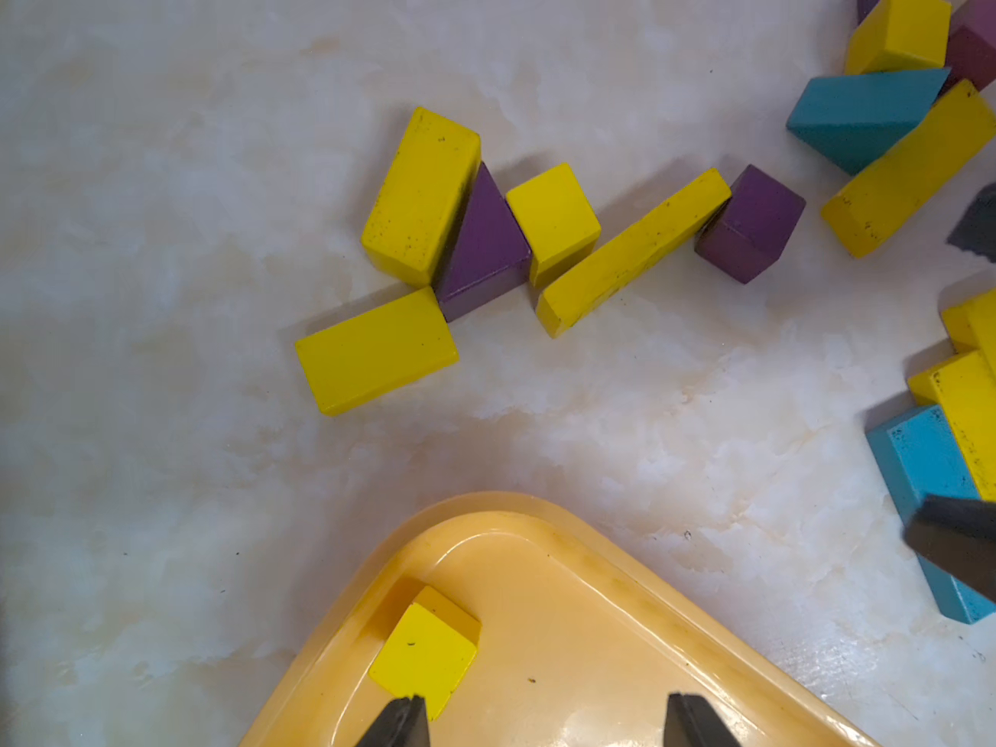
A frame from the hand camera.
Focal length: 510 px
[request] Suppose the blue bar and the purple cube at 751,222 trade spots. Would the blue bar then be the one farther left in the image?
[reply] yes
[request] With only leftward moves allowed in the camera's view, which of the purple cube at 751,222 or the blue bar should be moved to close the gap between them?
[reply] the blue bar
